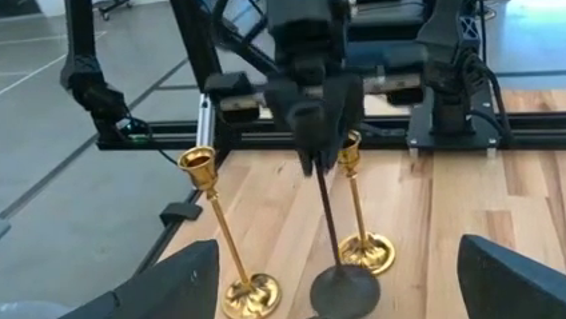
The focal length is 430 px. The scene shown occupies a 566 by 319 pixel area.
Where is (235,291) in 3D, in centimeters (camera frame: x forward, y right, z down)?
(47.8, -5.2, 14.8)

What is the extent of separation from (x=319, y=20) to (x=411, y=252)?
29.1 cm

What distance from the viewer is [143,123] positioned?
853 mm

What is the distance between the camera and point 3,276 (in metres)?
1.924

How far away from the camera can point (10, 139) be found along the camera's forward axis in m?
3.185

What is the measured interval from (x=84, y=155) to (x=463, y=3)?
8.699ft

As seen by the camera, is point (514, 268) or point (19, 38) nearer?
point (514, 268)

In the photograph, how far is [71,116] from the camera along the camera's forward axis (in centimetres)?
331.5

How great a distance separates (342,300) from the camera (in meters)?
0.410

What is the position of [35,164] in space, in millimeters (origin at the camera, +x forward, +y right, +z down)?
(2769, -1554, 37)

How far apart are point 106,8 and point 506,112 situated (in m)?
5.936

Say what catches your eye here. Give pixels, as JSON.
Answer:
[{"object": "black candle stick holder", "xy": [334, 254]}]

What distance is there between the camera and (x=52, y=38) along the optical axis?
533.7 centimetres

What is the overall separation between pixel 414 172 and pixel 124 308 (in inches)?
22.71

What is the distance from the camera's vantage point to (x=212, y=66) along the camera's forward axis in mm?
674

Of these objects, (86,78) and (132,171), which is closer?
(86,78)

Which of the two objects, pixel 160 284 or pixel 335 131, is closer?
pixel 160 284

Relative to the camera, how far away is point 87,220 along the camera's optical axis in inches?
84.52
